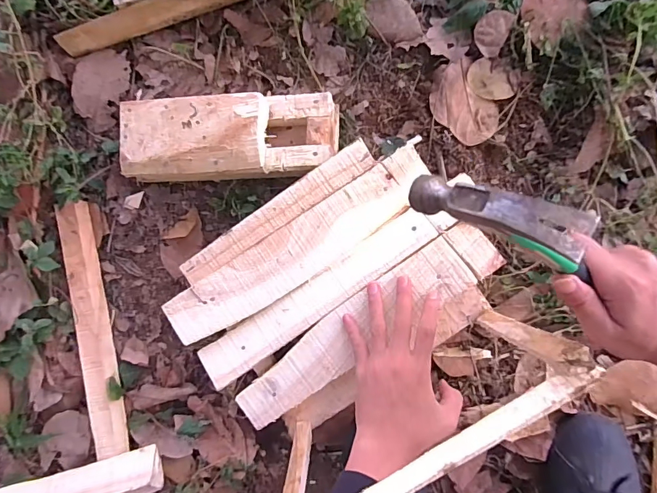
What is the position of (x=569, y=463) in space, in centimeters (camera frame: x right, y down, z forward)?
(26.5, 23.9, 46.9)

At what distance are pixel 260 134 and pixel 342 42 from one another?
16.7 centimetres

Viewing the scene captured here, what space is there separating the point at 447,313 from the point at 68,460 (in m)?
0.542

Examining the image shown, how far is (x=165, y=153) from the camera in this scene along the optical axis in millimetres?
515

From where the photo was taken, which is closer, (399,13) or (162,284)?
(399,13)

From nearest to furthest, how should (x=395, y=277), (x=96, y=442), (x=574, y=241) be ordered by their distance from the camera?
(x=574, y=241) → (x=395, y=277) → (x=96, y=442)

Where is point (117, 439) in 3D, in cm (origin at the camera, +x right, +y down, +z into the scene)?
(-27.1, 24.8, 54.7)

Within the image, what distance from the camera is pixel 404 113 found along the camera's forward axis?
536 millimetres

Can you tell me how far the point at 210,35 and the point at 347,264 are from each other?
0.361 m

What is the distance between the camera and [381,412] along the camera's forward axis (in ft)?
1.373

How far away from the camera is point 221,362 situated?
521 mm

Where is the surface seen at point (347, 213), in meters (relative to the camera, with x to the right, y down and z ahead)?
(0.023, -0.039, 0.496)

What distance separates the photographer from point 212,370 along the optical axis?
1.714ft

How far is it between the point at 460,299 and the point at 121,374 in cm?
45.4

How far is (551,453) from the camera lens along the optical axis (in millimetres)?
488

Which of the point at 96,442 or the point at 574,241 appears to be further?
the point at 96,442

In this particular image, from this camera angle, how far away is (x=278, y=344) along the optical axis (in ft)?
1.669

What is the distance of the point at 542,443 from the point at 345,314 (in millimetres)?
275

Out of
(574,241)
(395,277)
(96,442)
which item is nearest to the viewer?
(574,241)

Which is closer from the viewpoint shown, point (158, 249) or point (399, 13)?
point (399, 13)

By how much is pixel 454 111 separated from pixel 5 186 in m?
0.552

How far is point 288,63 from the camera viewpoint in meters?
0.560

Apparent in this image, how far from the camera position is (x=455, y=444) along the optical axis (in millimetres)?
284
